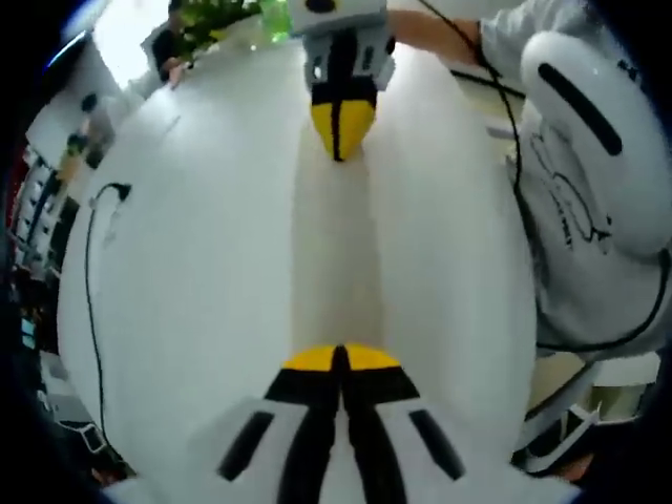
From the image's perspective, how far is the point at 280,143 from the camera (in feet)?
0.733

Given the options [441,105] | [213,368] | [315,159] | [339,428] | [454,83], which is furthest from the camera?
[454,83]

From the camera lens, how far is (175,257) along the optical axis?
18.6cm

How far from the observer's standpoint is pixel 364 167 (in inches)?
7.78

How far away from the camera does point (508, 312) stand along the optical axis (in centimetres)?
13.7

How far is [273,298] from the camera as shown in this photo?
162mm

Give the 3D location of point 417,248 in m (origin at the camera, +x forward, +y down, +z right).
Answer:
(0.165, -0.001, 0.058)

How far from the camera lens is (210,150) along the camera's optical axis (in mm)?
241

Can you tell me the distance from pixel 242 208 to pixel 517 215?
0.273 meters

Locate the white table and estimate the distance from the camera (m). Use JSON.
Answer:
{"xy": [189, 315], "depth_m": 0.163}

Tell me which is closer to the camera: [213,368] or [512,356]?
[512,356]

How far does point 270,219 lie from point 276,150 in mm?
90

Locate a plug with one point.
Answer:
[124, 191]

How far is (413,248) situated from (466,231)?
0.173 ft

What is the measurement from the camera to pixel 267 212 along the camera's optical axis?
0.190 metres

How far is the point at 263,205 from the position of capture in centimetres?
19.4

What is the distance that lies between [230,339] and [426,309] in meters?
0.156

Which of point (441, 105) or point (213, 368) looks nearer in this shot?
point (213, 368)

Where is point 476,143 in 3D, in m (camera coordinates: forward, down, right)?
(0.202, -0.125, 0.156)

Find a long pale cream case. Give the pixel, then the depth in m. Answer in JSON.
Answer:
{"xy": [336, 252], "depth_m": 0.170}
